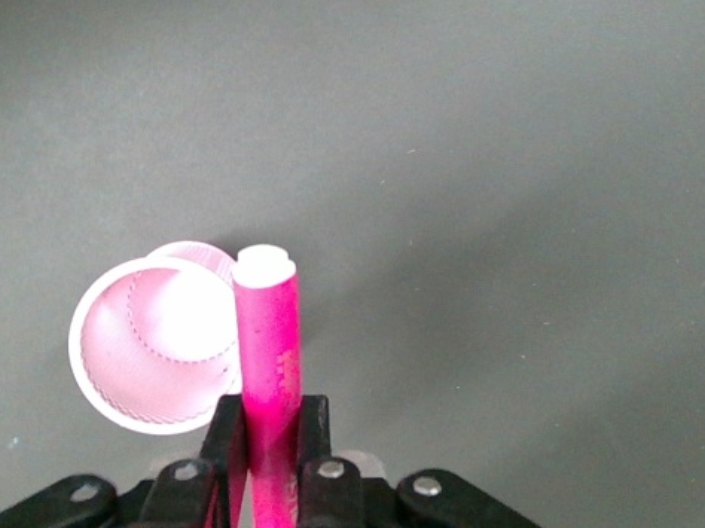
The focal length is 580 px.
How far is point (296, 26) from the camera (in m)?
0.359
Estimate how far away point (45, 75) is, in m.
0.351
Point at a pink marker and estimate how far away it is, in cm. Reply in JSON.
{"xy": [265, 271], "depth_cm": 13.3}
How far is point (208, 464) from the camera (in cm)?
12.2
